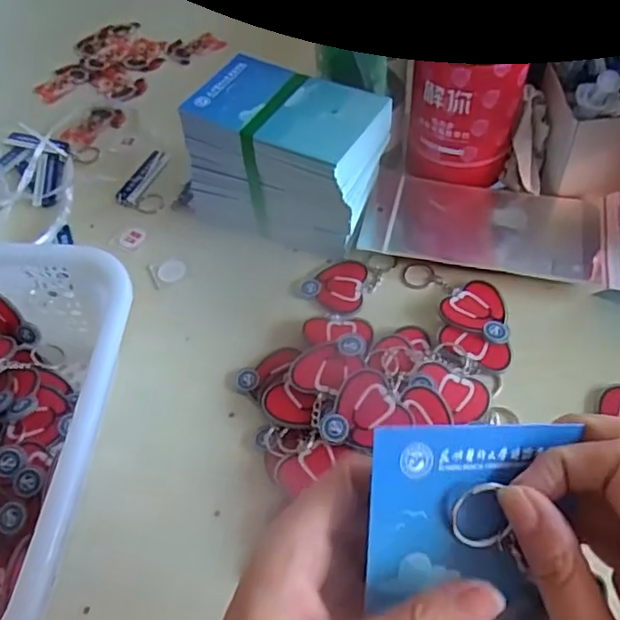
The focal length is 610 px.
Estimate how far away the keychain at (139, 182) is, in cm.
56.8
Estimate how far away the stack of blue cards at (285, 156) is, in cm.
48.8
